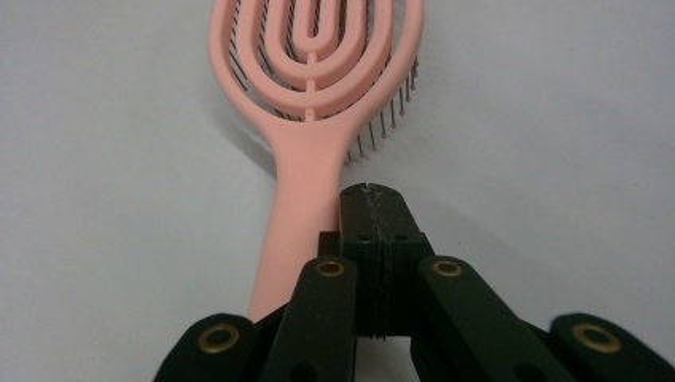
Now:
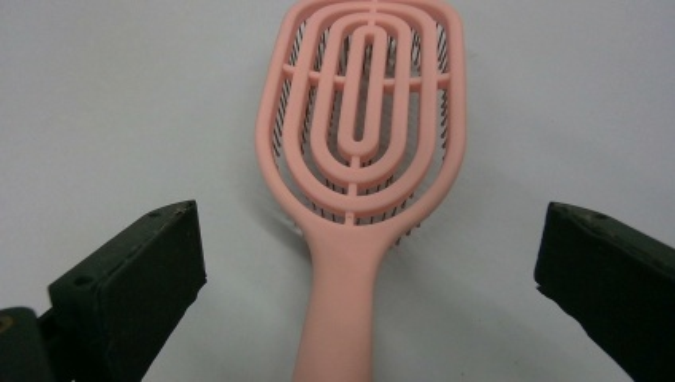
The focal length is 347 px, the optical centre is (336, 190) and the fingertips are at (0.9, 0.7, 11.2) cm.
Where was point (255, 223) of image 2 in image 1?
[226, 140]
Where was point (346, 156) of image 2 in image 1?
[302, 54]
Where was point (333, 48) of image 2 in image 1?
out of view
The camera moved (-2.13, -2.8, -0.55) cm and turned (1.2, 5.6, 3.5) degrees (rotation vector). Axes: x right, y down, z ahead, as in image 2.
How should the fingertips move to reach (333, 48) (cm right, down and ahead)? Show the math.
In image 1: out of view, so can't triangulate
Estimated depth ~ 11.9 cm
Right of the camera = (x - centre x) * depth / focal length = (333 - 336) * 11.9 / 347 = -0.1 cm
Down from the camera = (y - centre y) * depth / focal length = (48 - 190) * 11.9 / 347 = -4.9 cm
Offset = (right, down, depth) - fingertips = (-0.1, -4.9, 11.9) - (0.9, 0.7, 11.2) = (-1.0, -5.6, 0.7) cm
Between the fingers? no
